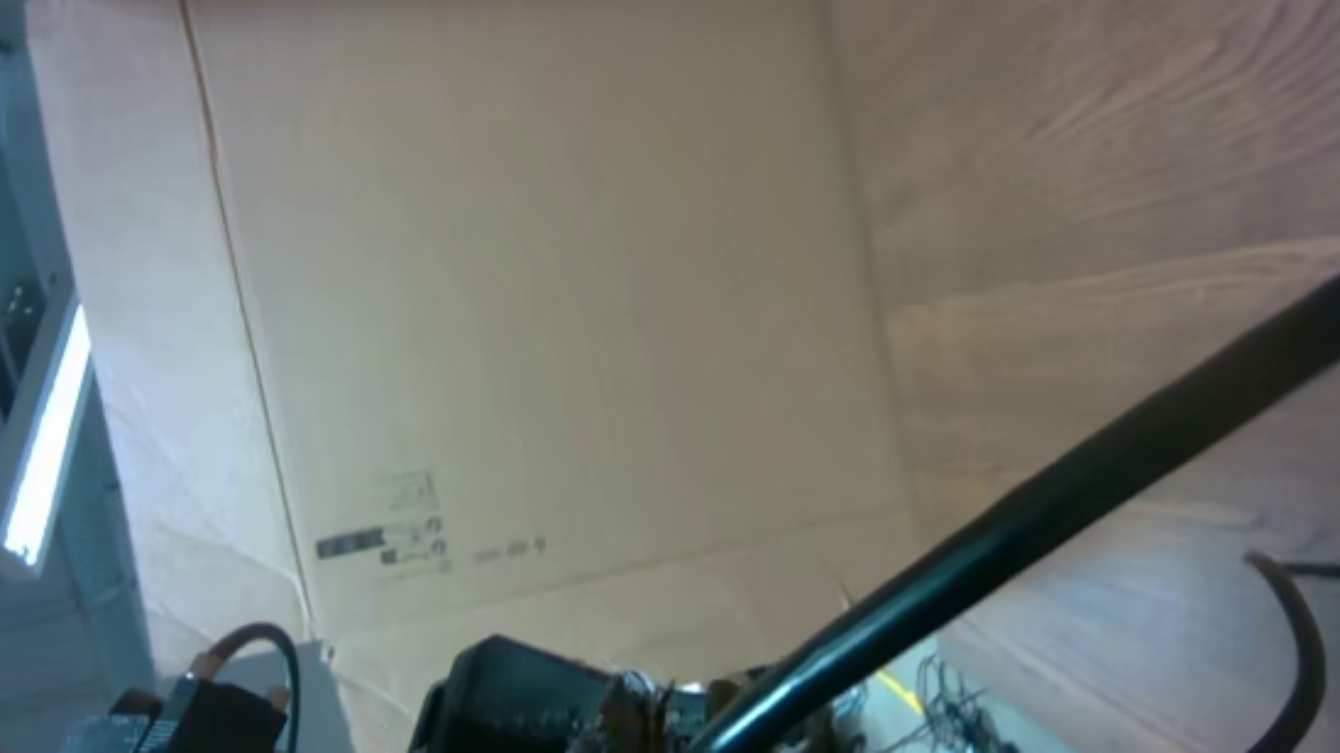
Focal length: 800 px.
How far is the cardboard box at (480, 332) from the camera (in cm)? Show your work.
Physical span ≈ 79.5 cm
Edge pixels: (106, 399), (867, 265)
Span in pixels = sqrt((867 - 106)^2 + (399 - 265)^2) = 773 px
Distance = focal length * physical span / span in pixels = 800 * 79.5 / 773 = 82.3 cm
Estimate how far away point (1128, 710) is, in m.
0.641
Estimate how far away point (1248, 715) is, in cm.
52.5
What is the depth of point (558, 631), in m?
0.855
